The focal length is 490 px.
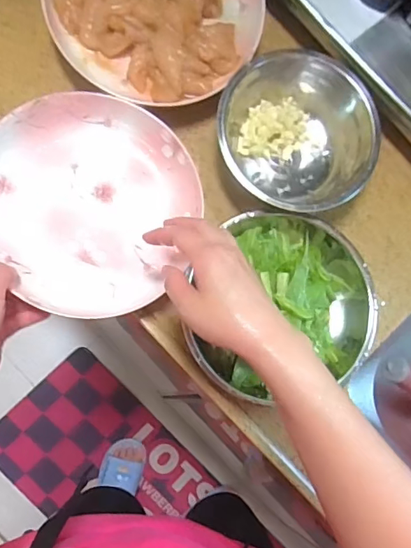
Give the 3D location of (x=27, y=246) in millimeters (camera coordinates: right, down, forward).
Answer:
(-167, -22, 457)

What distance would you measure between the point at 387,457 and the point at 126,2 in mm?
464

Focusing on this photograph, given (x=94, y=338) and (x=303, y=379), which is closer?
(x=303, y=379)

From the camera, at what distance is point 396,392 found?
0.71 metres

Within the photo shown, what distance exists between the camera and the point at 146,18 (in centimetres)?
51.5

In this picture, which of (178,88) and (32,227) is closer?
(32,227)

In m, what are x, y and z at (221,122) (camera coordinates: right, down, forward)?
(0.013, -0.133, 0.482)

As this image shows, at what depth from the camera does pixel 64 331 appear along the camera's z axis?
118.1 centimetres

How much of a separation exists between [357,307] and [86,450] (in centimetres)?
84.7

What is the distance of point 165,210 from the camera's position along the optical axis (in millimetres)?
489

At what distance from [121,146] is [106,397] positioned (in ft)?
2.66

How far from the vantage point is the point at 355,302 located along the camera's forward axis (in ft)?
1.69

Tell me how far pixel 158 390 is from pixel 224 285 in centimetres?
90.4

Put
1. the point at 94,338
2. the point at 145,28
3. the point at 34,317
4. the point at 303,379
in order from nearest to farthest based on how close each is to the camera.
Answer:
the point at 303,379, the point at 34,317, the point at 145,28, the point at 94,338

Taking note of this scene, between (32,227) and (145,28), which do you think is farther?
(145,28)

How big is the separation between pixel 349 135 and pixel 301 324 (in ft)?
0.65

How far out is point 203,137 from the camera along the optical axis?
1.739 feet

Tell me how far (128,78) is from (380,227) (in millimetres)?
298

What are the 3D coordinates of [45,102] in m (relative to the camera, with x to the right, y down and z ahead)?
(-0.149, -0.153, 0.476)

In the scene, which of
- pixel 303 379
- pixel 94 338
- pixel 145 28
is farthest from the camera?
pixel 94 338

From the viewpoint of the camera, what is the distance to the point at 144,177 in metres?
0.50

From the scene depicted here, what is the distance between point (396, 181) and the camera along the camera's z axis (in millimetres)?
558

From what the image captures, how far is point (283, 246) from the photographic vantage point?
1.547 feet
